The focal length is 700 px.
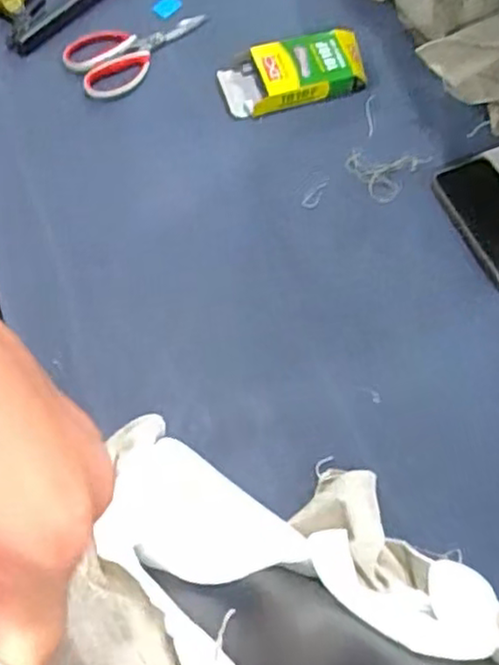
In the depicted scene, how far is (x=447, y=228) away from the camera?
0.78 metres

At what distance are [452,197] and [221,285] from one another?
11.35 inches

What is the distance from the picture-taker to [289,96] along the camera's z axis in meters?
0.81

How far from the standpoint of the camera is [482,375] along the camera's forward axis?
2.312 ft

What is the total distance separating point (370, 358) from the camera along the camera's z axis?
71.6 centimetres

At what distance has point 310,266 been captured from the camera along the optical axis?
75.3cm

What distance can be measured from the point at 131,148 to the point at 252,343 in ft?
0.94

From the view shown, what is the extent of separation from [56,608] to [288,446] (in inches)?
20.26

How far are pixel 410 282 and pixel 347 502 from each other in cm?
24.4

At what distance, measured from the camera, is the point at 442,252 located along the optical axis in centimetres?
76.4

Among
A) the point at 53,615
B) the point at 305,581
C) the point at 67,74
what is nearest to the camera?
the point at 53,615

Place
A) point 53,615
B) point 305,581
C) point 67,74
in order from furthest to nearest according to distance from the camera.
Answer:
point 67,74, point 305,581, point 53,615

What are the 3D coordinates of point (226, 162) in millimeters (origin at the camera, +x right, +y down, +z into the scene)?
(-27, -200, 802)

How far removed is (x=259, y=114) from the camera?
818 millimetres

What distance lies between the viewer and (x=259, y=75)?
0.82 meters

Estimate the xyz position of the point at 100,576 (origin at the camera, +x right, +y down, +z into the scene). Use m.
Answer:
(-0.072, 0.117, 0.350)

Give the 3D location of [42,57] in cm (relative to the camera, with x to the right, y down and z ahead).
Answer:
(-26.2, -34.7, 84.2)

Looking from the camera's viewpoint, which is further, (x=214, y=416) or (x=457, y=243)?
(x=457, y=243)

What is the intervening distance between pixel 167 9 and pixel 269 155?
0.26 m

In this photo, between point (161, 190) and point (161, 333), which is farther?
point (161, 190)

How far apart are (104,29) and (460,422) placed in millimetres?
638

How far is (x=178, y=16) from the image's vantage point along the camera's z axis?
2.861 feet
